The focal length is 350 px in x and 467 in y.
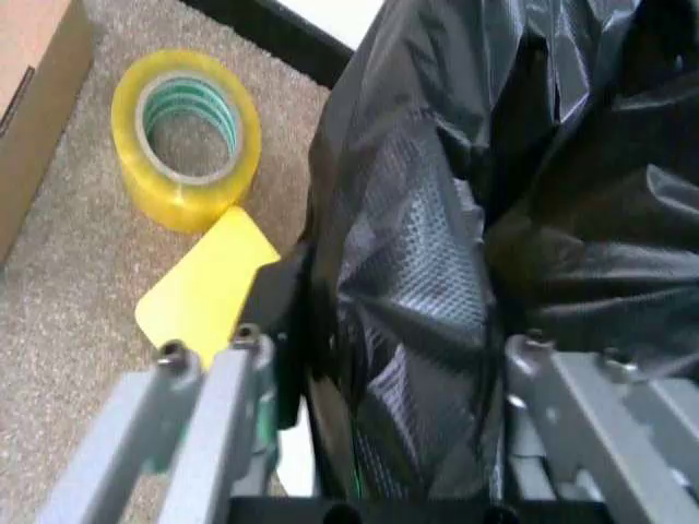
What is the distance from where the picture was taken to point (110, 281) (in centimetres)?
28.9

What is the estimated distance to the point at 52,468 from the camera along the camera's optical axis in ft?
0.808

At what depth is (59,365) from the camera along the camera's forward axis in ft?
0.861

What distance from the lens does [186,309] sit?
0.939 ft

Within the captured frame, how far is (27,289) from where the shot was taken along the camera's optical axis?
26.5 cm

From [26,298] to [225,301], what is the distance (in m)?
0.143

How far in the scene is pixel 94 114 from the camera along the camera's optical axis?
0.313 m

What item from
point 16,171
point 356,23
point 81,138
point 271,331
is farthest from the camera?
point 356,23

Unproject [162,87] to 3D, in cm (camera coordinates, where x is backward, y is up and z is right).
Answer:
(-30.8, 11.7, -16.3)

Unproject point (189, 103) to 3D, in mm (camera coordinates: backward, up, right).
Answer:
(-334, 115, -151)

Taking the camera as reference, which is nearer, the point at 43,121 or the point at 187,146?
the point at 43,121

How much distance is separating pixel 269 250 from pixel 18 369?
193 millimetres

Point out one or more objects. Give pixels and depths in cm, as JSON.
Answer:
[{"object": "yellow card", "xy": [209, 286], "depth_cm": 29.8}, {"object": "tape roll", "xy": [186, 135], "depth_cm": 33.9}]

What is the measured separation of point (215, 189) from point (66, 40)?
140mm

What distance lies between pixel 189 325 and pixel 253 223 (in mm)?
88

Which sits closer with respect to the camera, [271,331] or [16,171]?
[271,331]

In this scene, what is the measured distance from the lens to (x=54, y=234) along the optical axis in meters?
0.280

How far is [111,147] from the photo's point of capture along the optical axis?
1.026 feet
